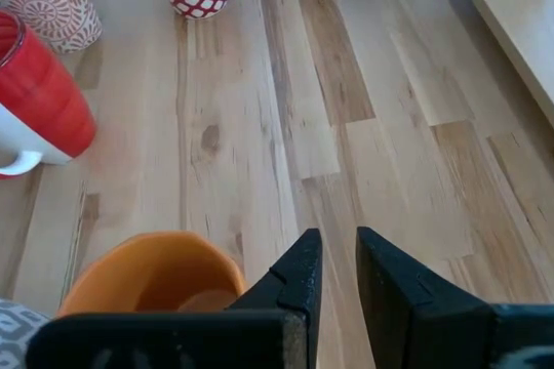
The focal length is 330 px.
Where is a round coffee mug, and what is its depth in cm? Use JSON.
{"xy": [165, 272], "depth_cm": 19.5}
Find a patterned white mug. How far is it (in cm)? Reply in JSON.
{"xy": [63, 21], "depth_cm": 33.9}
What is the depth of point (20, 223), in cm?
27.7
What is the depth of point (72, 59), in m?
0.366
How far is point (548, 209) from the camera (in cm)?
25.8
